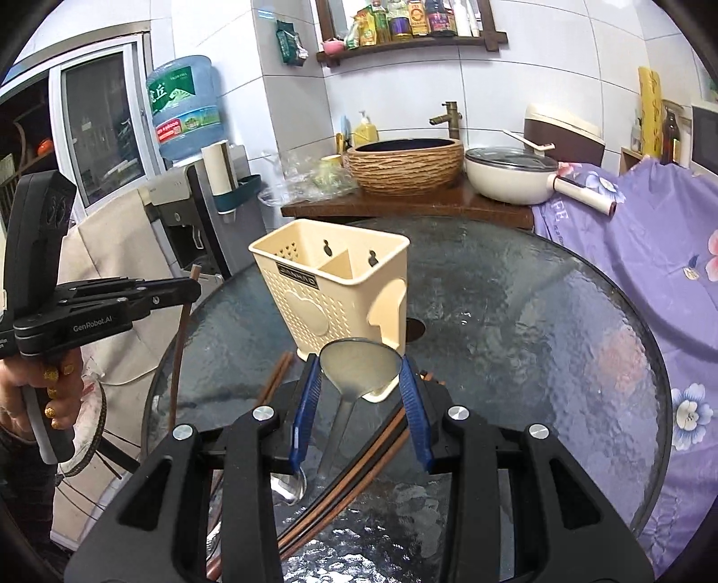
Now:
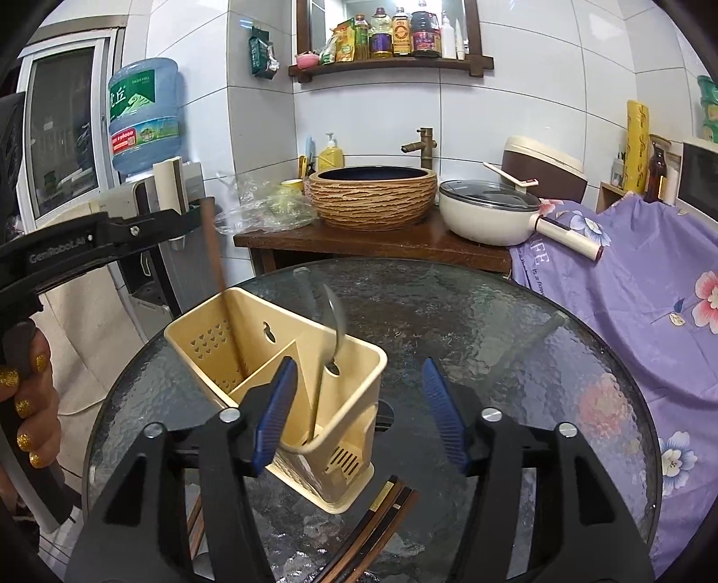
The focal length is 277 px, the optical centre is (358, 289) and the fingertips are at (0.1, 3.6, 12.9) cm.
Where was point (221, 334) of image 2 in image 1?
[295, 251]
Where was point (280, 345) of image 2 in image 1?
[336, 255]
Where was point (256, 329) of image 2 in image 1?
[318, 248]
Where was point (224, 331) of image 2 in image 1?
[297, 248]
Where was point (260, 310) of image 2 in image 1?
[321, 231]
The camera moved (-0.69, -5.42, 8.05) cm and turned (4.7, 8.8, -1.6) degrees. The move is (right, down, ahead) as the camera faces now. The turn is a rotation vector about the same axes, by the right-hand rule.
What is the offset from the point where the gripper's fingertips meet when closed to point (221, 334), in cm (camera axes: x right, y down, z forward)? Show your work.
Same point in image 1: (295, 251)
Lens distortion: too large to triangulate
Estimated depth ≈ 20.5 cm
Right of the camera ≈ -11.2 cm
Down from the camera ≈ 3.7 cm
From the fingertips = (right, down, depth) - fingertips = (-11.2, 3.7, 20.5) - (0.1, 3.6, 12.9) = (-11.3, 0.1, 7.6) cm
If I closed now, would that point be between the fingertips? no
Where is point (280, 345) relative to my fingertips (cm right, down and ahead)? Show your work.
Same point in image 1: (336, 255)
Lens distortion: small
Corrected for the turn = (336, 255) rotated by (-4.7, -8.8, 1.6) degrees = (293, 276)
Parallax in y = 276 - 345 = -69 px
Pixels from centre = 276 - 289 = -13 px
Depth = (focal length · move down - pixels from centre · move ahead) / parallax = (277 · (-5.42) - (-13) · 8.05) / (-69) = (-1501.34 - (-104.65)) / (-69) = -1396.69 / (-69) = 20.2 cm
Right of the camera ≈ -5.9 cm
Down from the camera ≈ 4.3 cm
From the fingertips = (right, down, depth) - fingertips = (-5.9, 4.3, 20.2) - (0.1, 3.6, 12.9) = (-6.0, 0.7, 7.3) cm
If I closed now, would that point be between the fingertips? no
